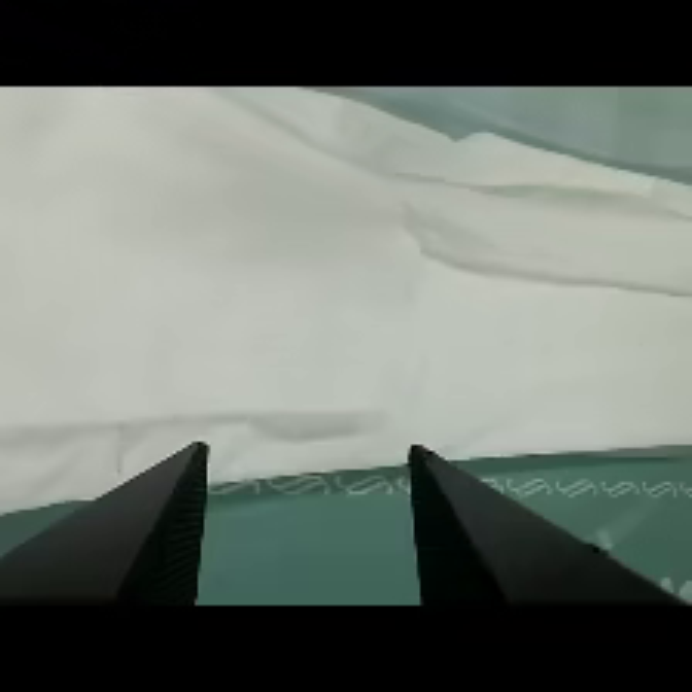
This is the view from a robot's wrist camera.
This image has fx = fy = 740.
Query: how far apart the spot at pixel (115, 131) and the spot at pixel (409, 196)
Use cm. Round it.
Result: About 14cm, straight-line.
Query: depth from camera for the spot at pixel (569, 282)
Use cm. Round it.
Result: It's 42cm away.
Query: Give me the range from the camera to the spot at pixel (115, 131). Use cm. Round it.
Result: I'd say 30cm.
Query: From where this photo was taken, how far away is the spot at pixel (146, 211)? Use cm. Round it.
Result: About 31cm from the camera.
